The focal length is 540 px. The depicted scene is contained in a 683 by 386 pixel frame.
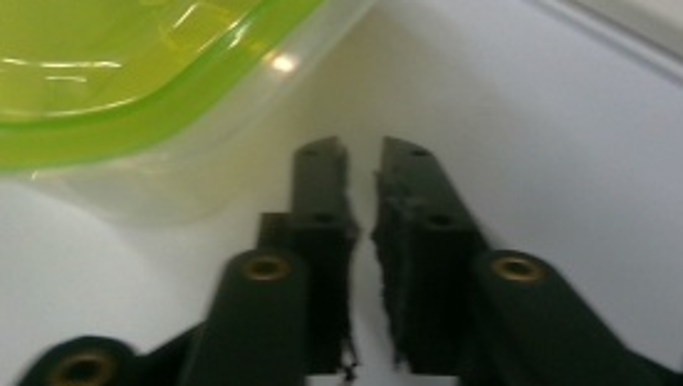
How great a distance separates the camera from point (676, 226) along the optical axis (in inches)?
5.07

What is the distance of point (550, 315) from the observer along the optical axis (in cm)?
6.4

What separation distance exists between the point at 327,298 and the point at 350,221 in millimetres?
12

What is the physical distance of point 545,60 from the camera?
15.0 centimetres

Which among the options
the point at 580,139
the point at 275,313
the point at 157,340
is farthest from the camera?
the point at 580,139

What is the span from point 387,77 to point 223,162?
0.050 meters

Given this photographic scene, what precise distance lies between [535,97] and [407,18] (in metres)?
0.043

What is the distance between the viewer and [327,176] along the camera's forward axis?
0.092 meters

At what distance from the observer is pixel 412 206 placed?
8.1 cm

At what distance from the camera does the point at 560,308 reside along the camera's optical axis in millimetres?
66

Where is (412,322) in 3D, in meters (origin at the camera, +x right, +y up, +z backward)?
(0.010, -0.018, -0.078)

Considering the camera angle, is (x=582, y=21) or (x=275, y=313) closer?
(x=275, y=313)

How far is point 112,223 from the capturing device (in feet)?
0.425

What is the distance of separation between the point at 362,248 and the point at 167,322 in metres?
0.048

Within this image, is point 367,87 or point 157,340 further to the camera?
point 367,87

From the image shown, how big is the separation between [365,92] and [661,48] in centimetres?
7.9

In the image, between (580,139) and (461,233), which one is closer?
(461,233)

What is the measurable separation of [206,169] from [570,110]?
0.095 meters

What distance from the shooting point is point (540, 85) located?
146 millimetres

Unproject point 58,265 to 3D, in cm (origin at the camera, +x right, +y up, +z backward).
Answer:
(-6.8, -1.7, -12.5)

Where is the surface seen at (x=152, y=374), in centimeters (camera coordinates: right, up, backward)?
(-2.1, -2.0, -5.9)

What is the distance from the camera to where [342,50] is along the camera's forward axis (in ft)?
0.499

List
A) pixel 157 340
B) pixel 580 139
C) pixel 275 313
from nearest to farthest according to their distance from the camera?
1. pixel 275 313
2. pixel 157 340
3. pixel 580 139
